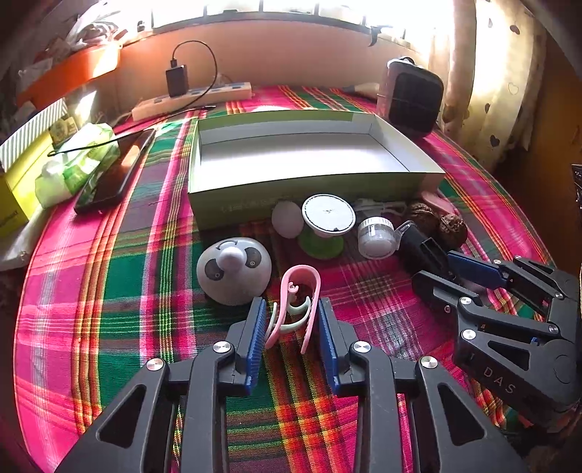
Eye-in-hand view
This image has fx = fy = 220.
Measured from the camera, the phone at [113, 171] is 20 centimetres away.
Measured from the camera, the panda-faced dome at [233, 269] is 12 centimetres away.
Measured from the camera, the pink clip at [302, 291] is 13 centimetres away.
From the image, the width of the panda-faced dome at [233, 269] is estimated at 5 centimetres.
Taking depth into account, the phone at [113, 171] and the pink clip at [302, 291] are 26 centimetres apart.
